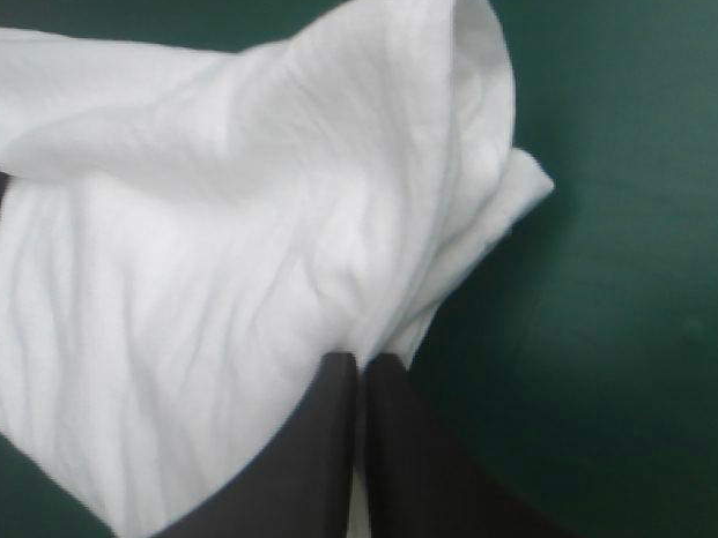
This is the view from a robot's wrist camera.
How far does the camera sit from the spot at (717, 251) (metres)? Approximately 0.12 m
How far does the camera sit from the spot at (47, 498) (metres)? Approximately 0.23 m
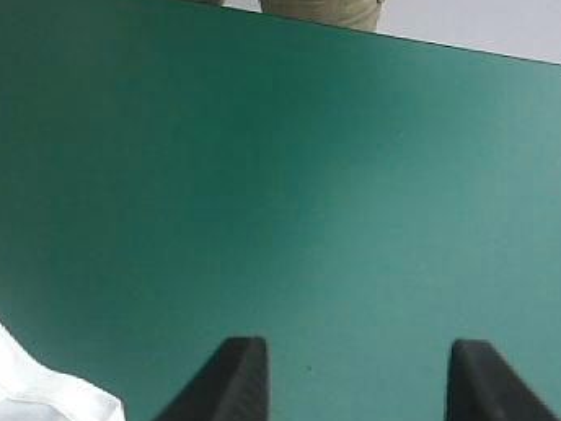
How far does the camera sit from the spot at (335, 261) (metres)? Approximately 0.61 m
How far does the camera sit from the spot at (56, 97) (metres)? Approximately 0.72 m
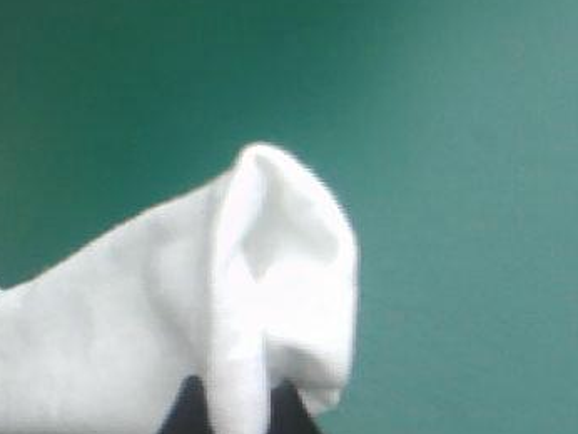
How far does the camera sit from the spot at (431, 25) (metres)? Approximately 0.45 m
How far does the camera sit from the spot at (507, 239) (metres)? Approximately 0.38 m
